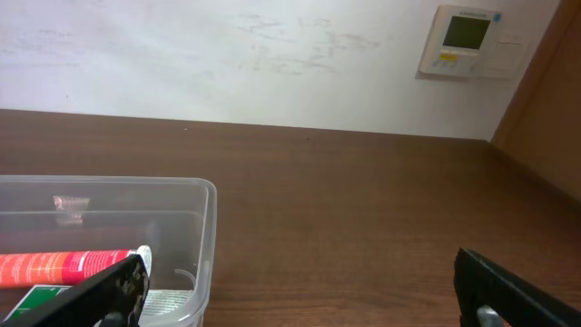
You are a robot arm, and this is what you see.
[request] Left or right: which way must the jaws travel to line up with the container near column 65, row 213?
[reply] left
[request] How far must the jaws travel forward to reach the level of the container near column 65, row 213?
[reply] roughly 14.8 centimeters
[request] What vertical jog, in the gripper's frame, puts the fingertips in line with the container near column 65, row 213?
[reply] 8.0 centimeters down
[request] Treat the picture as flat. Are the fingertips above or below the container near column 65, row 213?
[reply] below
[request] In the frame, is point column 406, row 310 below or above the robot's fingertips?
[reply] below
